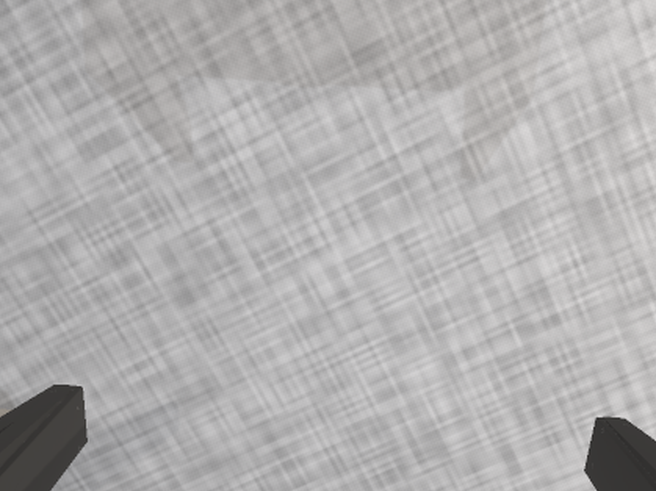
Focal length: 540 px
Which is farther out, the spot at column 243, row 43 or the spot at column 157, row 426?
The spot at column 157, row 426.
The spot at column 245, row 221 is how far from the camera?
8.8 inches.
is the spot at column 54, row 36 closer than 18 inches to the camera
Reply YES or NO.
YES.
